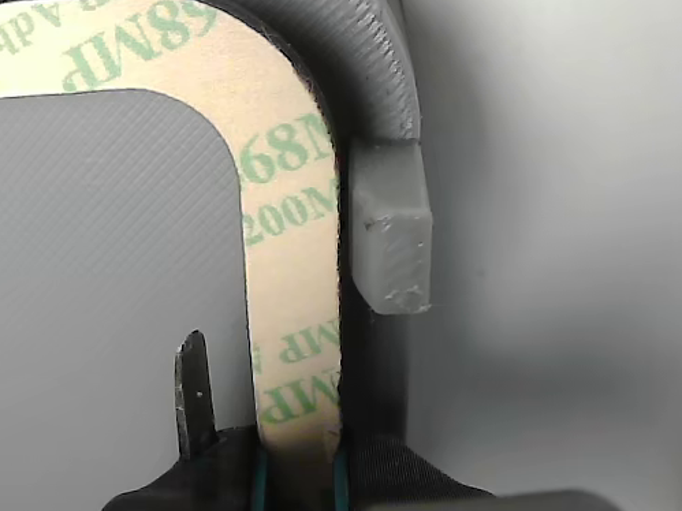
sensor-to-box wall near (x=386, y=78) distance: 11.9 cm.
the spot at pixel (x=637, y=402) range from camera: 19.8 cm.
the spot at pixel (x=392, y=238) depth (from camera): 10.5 cm.
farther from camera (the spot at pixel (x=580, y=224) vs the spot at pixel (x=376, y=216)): The spot at pixel (x=580, y=224).
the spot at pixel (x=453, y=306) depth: 18.7 cm.
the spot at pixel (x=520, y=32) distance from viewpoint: 16.0 cm.
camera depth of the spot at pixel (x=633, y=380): 19.5 cm.
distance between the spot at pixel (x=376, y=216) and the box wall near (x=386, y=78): 2.3 cm.
